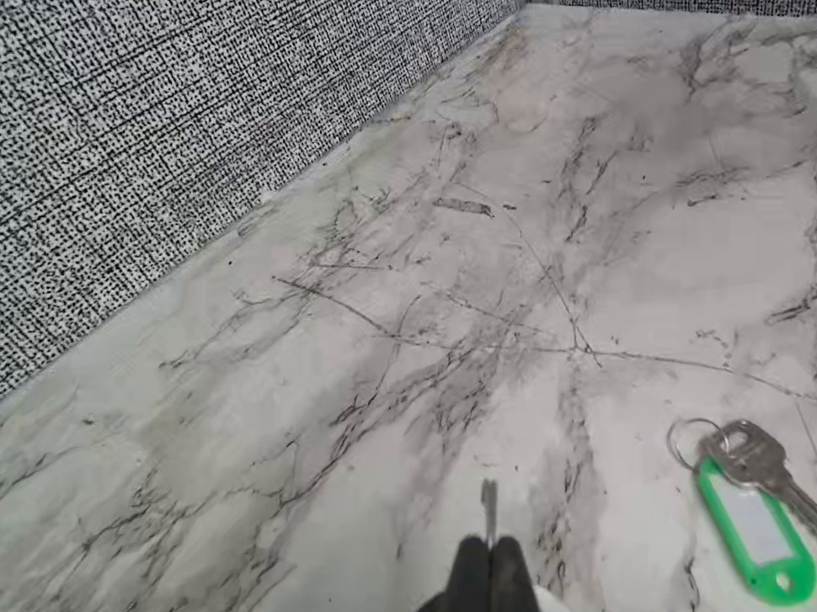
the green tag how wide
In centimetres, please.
2.2
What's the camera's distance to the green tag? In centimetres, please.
18.2
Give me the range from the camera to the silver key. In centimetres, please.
20.7
